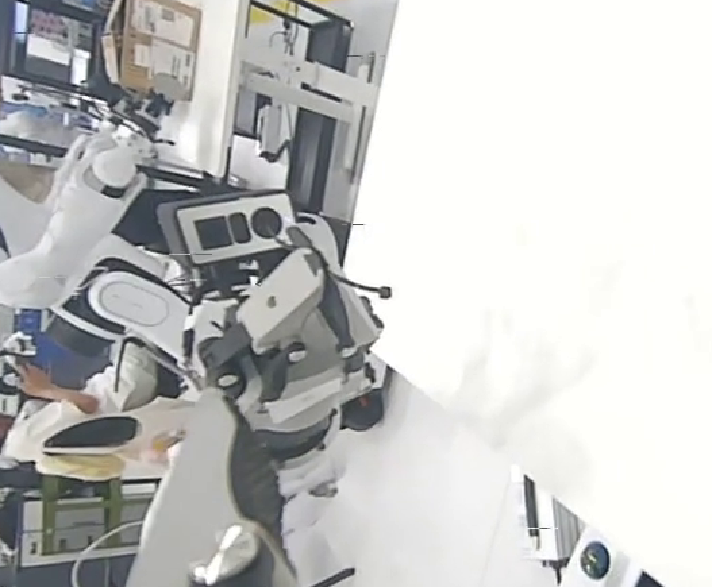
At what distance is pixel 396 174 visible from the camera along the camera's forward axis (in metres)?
0.640

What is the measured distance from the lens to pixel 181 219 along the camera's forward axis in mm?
382

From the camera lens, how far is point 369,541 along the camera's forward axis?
2154 mm

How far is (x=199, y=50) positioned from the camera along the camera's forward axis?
5.631 feet

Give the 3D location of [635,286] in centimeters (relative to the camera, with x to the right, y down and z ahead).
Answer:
(16.7, -0.7, 33.5)

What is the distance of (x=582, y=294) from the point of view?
375 millimetres

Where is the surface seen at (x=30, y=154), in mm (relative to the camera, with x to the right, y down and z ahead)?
(-924, -411, 2390)

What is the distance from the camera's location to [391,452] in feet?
6.633

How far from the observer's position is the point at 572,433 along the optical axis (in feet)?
1.201

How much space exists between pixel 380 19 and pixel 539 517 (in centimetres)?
160.5

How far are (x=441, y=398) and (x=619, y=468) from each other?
208mm

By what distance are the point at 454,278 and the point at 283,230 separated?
175mm

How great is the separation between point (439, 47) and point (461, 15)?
3.6 cm

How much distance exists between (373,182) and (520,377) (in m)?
0.330

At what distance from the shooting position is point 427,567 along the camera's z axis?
1794mm

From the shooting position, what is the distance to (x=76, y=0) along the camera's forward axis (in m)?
3.836

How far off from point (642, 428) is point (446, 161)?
317 millimetres

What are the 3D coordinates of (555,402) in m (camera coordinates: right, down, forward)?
(0.135, 0.071, 0.385)
